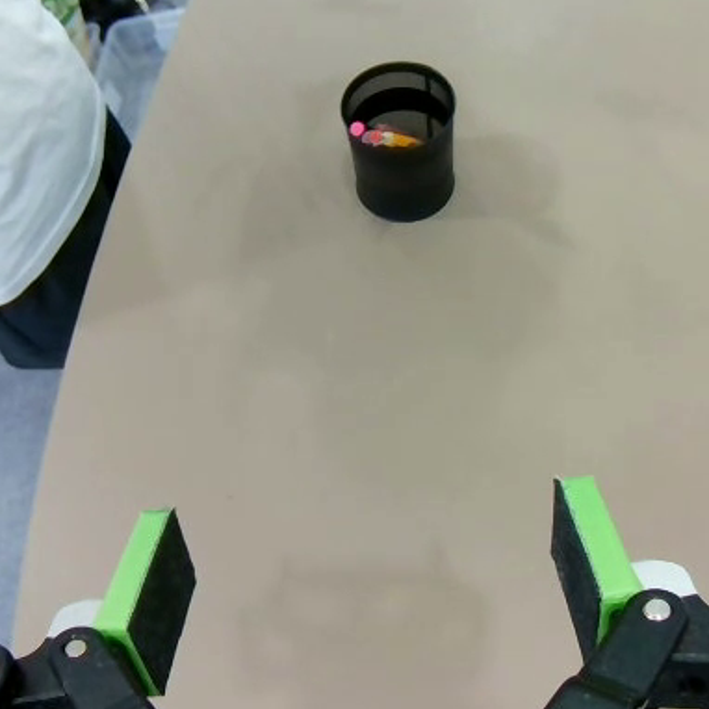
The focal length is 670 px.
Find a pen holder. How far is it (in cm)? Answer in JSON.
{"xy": [399, 104], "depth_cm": 50.4}
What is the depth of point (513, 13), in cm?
61.7
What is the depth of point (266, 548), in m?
0.455
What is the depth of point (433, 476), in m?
0.463
